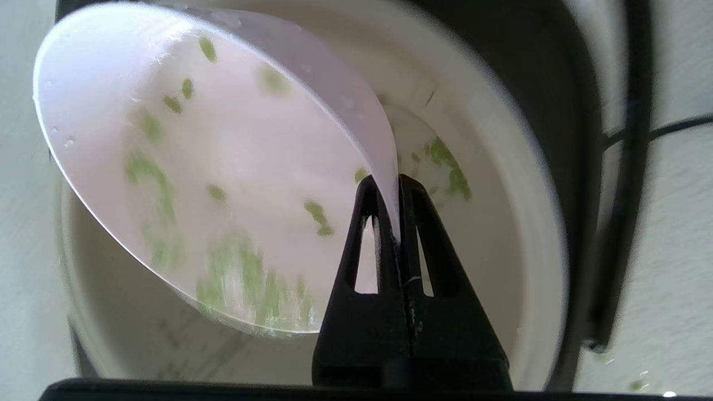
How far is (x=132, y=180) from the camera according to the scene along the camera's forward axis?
175mm

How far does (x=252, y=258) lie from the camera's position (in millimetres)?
199

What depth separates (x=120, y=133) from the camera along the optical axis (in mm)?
165

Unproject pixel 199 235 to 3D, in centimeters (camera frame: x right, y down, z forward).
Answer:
(-8.7, 1.8, 19.4)

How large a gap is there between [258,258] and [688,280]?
0.30 m

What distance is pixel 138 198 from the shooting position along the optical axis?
177 mm

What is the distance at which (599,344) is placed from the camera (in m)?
0.28

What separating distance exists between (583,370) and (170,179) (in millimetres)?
338

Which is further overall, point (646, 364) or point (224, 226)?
point (646, 364)

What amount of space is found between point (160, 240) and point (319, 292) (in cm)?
8.6

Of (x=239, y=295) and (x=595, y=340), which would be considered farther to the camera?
(x=595, y=340)

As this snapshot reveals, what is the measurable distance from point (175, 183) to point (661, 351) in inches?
14.15

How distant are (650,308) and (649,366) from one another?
4.9 centimetres

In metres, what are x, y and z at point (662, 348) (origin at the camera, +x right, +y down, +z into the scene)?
(0.231, 0.111, 0.270)

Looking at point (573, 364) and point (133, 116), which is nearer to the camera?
point (133, 116)

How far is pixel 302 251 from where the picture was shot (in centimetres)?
19.7

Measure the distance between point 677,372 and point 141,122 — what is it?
397 mm

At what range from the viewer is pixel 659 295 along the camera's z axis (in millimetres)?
264

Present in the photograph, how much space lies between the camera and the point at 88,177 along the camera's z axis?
16.0 centimetres

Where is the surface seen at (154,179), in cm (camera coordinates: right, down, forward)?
(-10.4, -1.2, 18.1)

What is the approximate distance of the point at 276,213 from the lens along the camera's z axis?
200 millimetres
